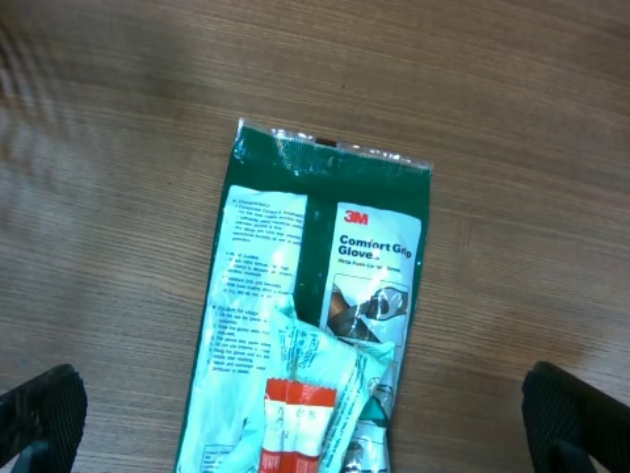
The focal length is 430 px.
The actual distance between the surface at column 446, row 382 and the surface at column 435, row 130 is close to 17.7 cm.
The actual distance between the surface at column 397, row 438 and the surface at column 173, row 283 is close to 17.3 cm.
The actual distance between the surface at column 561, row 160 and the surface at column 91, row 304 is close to 34.6 cm.
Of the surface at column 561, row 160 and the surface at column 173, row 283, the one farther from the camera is the surface at column 561, row 160.
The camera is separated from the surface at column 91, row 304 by 25.6 cm.
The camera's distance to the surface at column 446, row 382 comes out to 28.3 cm.
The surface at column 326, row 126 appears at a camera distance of 30.0 cm.
